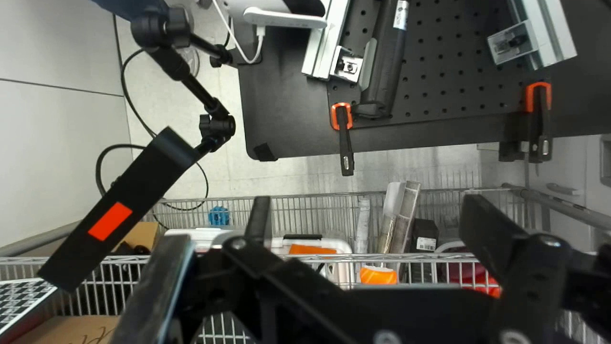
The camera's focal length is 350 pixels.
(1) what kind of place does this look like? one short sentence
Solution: it looks like a workshop or robotics lab.
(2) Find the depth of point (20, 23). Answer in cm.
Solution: 99.2 cm
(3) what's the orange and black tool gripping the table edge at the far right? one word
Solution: clamp
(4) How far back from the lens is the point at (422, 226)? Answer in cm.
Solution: 110.1 cm
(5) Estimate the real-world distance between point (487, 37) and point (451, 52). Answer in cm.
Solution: 5.0 cm
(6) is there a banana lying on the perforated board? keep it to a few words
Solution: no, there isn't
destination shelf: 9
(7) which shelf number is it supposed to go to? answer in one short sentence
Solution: it should go to shelf 9.
